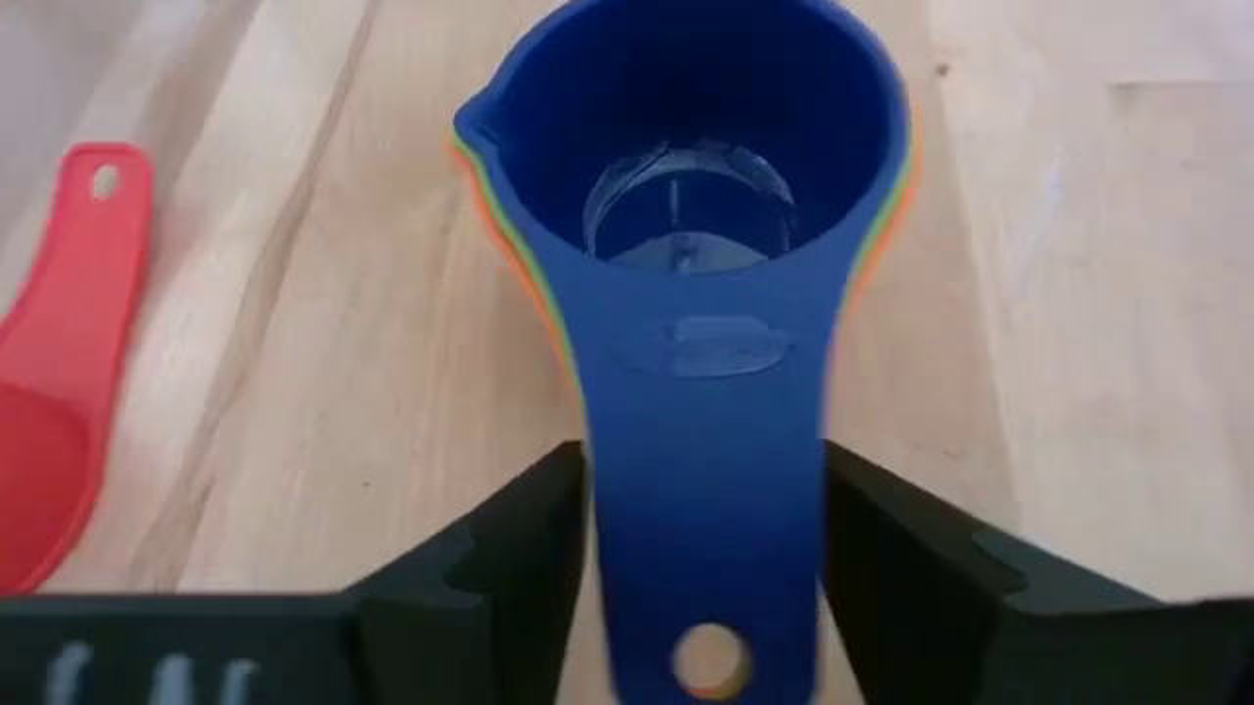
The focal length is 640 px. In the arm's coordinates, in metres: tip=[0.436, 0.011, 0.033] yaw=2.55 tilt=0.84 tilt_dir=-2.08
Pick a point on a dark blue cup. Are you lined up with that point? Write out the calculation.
Dark blue cup: at (684, 177)
Spot straight below the gripper: (690, 464)
Error right in the image ~ 0.002 m
Error up in the image ~ 0.074 m
Image right, in the arm's axes = (cos(yaw), sin(yaw)) = (cos(2.55), sin(2.55)) = (-0.830, 0.558)
Image up, in the arm's axes = (-sin(yaw), cos(yaw)) = (-0.558, -0.830)
Move = error right * image right + error up * image up = 0.002 * (-0.830, 0.558) + 0.074 * (-0.558, -0.830) = (-0.043, -0.060) m
Target = tip + move = (0.436, 0.011) + (-0.043, -0.060) = (0.393, -0.049) m
Length of the move = sqrt((-0.043)**2 + (-0.060)**2) = 0.074 m
Lined up (within 0.02 m)? 0.074 >= 0.02, so no
